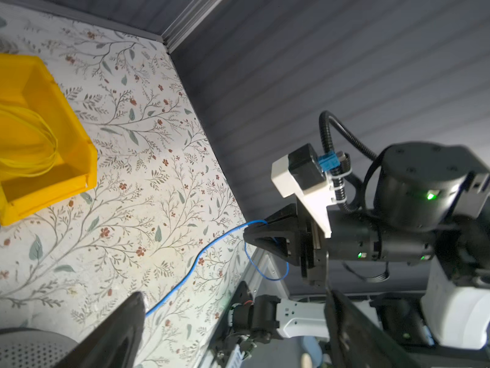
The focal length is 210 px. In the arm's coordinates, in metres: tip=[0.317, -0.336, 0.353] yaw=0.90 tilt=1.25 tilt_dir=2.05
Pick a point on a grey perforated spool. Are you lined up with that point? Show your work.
Grey perforated spool: at (21, 349)
Going straight down, the gripper lands at: (33, 322)
Offset right in the image ≈ -0.015 m
Offset up in the image ≈ -0.023 m
Image right, in the arm's axes = (cos(yaw), sin(yaw)) = (cos(0.90), sin(0.90)) = (0.622, 0.783)
Image up, in the arm's axes = (-sin(yaw), cos(yaw)) = (-0.783, 0.622)
Move = offset right × image right + offset up × image up = -0.015 × (0.622, 0.783) + (-0.023) × (-0.783, 0.622) = (0.009, -0.026) m
New position = tip + move = (0.317, -0.336) + (0.009, -0.026) = (0.326, -0.362) m
Distance to move = √(0.009² + (-0.026)²) = 0.028 m
Lined up (within 0.02 m)? 0.028 ≥ 0.02, so no
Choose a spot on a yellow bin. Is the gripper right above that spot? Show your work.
Yellow bin: at (5, 79)
Going straight down, the gripper lands at: (33, 322)
Offset right in the image ≈ -0.151 m
Offset up in the image ≈ 0.259 m
Image right, in the arm's axes = (cos(yaw), sin(yaw)) = (cos(0.90), sin(0.90)) = (0.622, 0.783)
Image up, in the arm's axes = (-sin(yaw), cos(yaw)) = (-0.783, 0.622)
Move = offset right × image right + offset up × image up = -0.151 × (0.622, 0.783) + 0.259 × (-0.783, 0.622) = (-0.297, 0.043) m
New position = tip + move = (0.317, -0.336) + (-0.297, 0.043) = (0.020, -0.293) m
Distance to move = √((-0.297)² + 0.043²) = 0.300 m
Lined up (within 0.02 m)? 0.300 ≥ 0.02, so no
